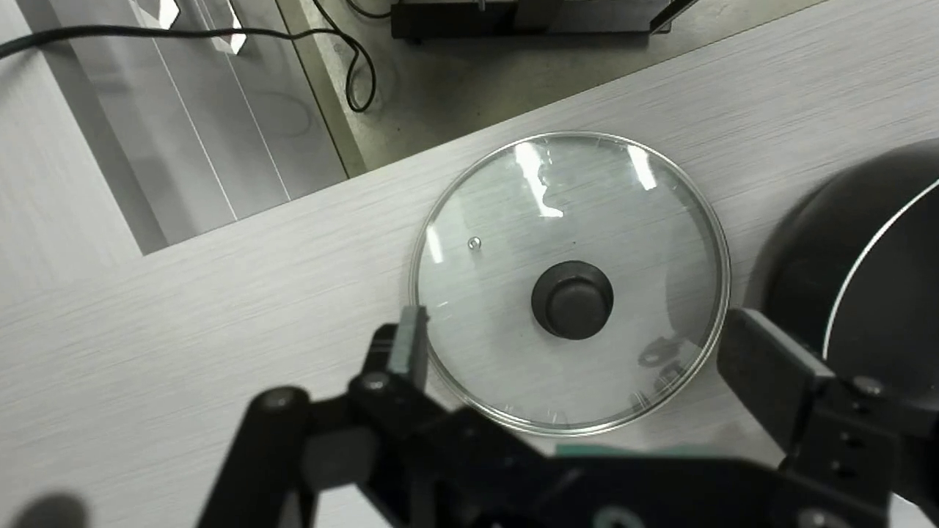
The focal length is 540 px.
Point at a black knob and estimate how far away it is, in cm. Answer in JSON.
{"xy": [572, 292], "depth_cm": 38.2}
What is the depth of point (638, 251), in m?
0.43
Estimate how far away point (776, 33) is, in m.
0.39
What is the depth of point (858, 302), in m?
0.42
